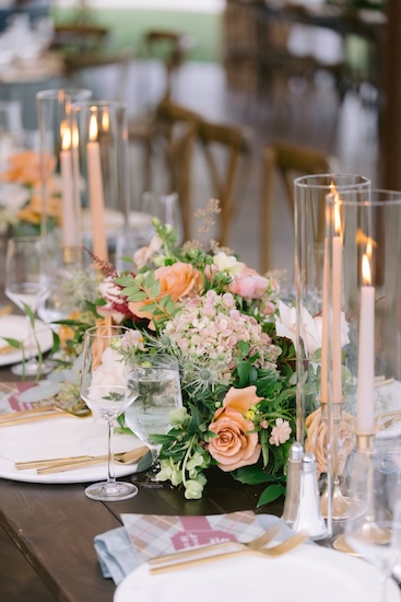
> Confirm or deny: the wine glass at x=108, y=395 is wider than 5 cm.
Yep
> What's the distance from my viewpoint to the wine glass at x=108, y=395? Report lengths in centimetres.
212 cm
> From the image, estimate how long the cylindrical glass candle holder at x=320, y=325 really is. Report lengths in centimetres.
41 cm
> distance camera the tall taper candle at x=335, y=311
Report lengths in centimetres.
197 cm
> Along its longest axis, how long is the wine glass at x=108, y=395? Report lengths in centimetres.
22 cm
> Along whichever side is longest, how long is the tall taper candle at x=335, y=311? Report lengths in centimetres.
23 cm
